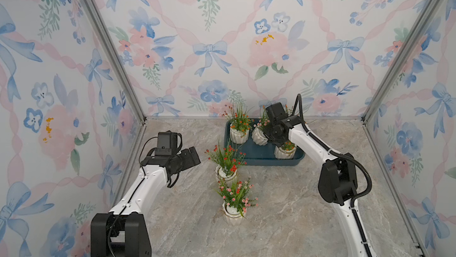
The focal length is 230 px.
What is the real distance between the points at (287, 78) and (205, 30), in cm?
41.6
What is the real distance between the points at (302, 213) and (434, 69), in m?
0.704
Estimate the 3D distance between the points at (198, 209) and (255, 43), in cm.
70.7
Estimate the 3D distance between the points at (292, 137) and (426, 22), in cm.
66.7
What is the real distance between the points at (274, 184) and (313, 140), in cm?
34.9
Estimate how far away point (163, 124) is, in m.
1.213
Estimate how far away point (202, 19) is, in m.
0.893
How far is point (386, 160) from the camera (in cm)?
111.7
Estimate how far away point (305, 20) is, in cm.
89.7
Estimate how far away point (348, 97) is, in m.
1.174
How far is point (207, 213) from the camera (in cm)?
91.1
